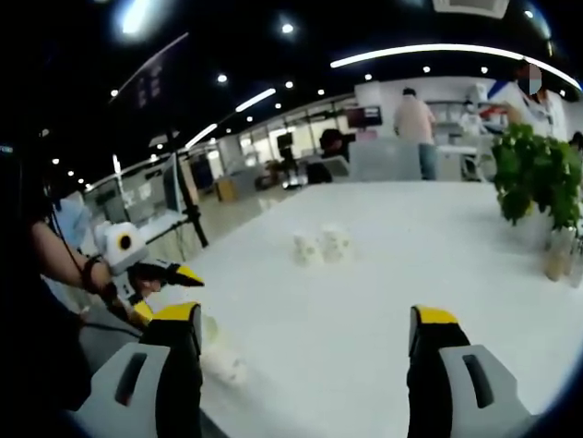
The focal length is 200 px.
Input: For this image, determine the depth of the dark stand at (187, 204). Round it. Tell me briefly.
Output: The z-distance from the camera to the dark stand at (187, 204) is 81cm.
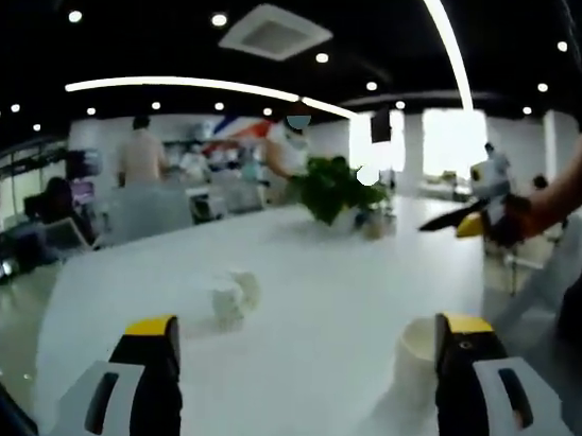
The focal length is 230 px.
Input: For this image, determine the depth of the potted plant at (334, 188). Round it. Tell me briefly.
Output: The z-distance from the camera to the potted plant at (334, 188) is 77cm.
